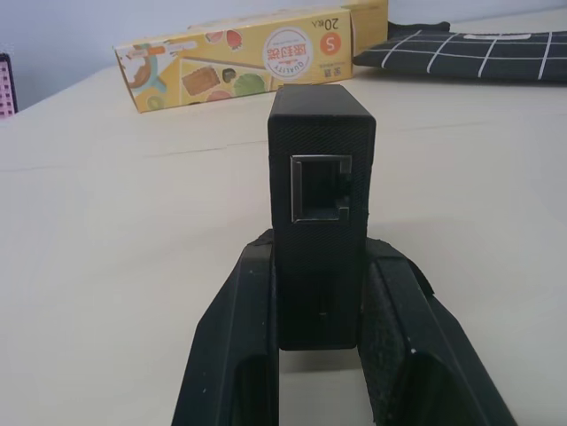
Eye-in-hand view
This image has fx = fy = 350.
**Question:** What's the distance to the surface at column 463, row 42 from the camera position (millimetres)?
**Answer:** roughly 307 millimetres

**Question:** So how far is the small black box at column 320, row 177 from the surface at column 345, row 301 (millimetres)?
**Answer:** roughly 29 millimetres

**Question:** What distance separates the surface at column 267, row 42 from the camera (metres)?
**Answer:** roughly 0.30 metres

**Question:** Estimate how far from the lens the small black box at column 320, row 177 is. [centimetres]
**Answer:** roughly 7 centimetres

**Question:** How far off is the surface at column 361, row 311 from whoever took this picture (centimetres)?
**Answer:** roughly 8 centimetres

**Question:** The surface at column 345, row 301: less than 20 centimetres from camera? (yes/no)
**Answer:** yes

